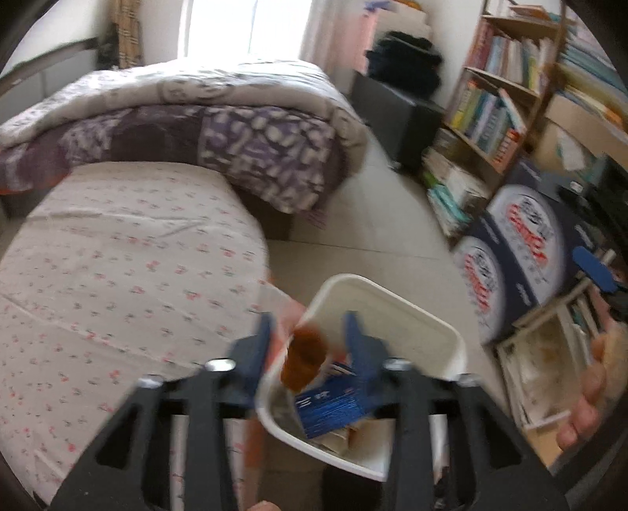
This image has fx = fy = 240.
Please tell me the depth of the spot at column 294, row 302 as seen from the camera.
1) 335 millimeters
2) 165 millimeters
3) 683 millimeters
4) 81 millimeters
-> 1) 335 millimeters
Where along the depth axis is the spot at column 346, row 151, counting from the camera?
1) 296 millimeters
2) 88 millimeters
3) 161 millimeters
4) 542 millimeters
-> 4) 542 millimeters
Estimate how far from the lens the spot at column 476, row 300 is.
1) 1371 millimeters
2) 639 millimeters
3) 2942 millimeters
4) 298 millimeters
-> 2) 639 millimeters
Give the range difference of the spot at column 358, row 177 relative to the spot at column 486, row 288.
1) 91 millimeters
2) 430 millimeters
3) 934 millimeters
4) 198 millimeters
-> 2) 430 millimeters
does the spot at column 451, row 385 sit closer to the lens than the spot at column 437, row 304 does
1) Yes
2) No
-> 1) Yes
